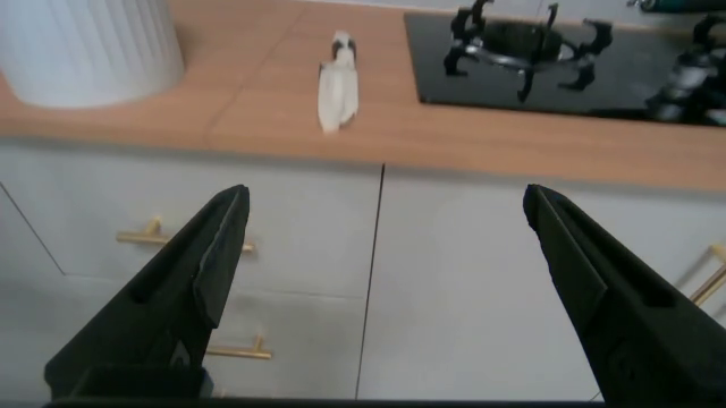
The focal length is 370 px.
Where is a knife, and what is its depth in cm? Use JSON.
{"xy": [337, 91], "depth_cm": 36.5}
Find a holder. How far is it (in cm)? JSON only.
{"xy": [91, 51], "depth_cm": 32.0}
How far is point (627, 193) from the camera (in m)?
0.383
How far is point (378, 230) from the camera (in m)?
0.443
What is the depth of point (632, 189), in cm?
37.8
